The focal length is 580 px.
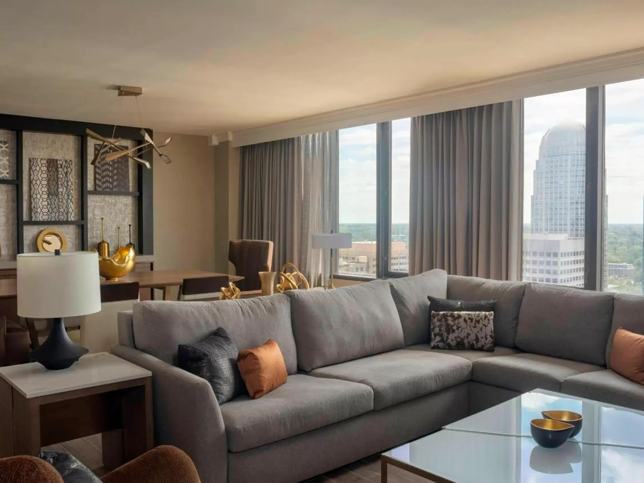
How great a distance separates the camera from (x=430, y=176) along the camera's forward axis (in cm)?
592

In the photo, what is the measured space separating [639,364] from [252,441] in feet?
7.20

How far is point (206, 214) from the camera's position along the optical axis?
8573 millimetres

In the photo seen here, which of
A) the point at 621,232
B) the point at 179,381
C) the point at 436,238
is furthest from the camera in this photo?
the point at 436,238

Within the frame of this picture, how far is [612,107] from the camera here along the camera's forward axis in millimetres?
4786

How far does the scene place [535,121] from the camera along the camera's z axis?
207 inches

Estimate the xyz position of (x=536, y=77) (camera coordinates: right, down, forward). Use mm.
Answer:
(1770, -1357, 4864)

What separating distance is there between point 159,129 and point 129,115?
1155mm

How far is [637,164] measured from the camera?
183 inches

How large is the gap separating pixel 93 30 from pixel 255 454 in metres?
2.74

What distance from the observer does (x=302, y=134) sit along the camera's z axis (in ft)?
23.4

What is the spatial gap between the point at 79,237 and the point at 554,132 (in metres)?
5.61

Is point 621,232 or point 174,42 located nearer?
point 174,42

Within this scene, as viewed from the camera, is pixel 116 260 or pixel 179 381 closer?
pixel 179 381

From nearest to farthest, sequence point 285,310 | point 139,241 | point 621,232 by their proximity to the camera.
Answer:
point 285,310 → point 621,232 → point 139,241

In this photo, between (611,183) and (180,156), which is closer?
(611,183)

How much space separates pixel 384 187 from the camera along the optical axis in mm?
6606

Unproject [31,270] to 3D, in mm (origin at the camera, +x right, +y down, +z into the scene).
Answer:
(-1259, 127, 2466)

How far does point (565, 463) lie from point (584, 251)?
3121 millimetres

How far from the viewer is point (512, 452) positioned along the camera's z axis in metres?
2.29

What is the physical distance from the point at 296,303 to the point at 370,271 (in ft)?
10.9

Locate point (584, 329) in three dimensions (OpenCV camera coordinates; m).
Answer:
(1.68, 0.56, 3.81)

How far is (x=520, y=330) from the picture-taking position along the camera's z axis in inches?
162
